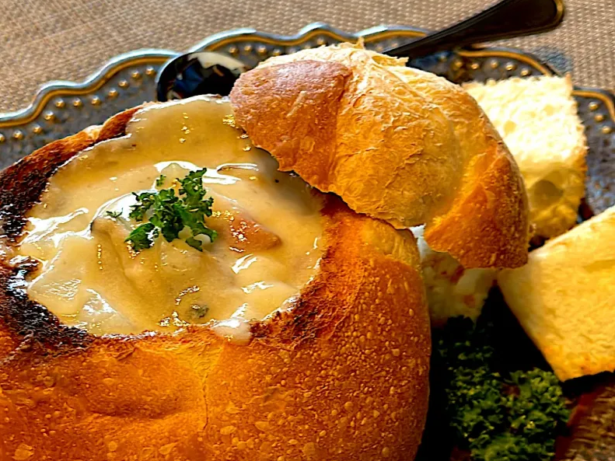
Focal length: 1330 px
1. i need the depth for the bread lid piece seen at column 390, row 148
12.6 in
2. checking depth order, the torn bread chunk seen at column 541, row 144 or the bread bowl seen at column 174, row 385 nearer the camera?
The bread bowl
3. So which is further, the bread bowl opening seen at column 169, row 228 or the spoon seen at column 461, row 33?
The spoon
